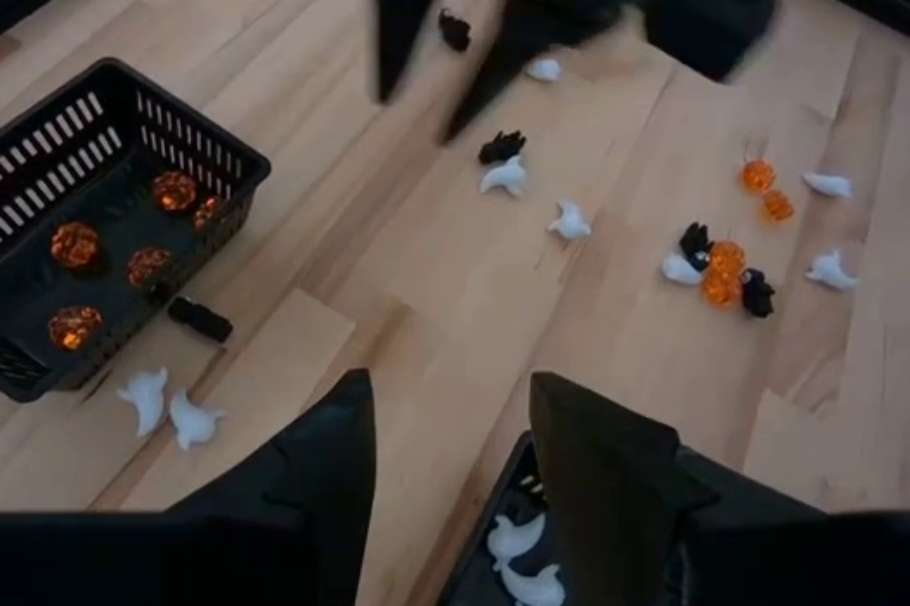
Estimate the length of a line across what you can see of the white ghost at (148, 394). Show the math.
True size ~ 2.5 cm
Edges: (139, 375), (161, 420)
Size in pixels = sqrt((161 - 139)**2 + (420 - 375)**2) = 50 px
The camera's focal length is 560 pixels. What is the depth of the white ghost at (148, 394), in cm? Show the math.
Distance = focal length * true size / size in pixels = 560 * 2.5 / 50 = 28.0 cm
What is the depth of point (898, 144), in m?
0.47
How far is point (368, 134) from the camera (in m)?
0.38
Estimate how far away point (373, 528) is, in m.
0.28
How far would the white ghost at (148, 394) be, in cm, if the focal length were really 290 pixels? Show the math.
Distance = focal length * true size / size in pixels = 290 * 2.5 / 50 = 14.5 cm
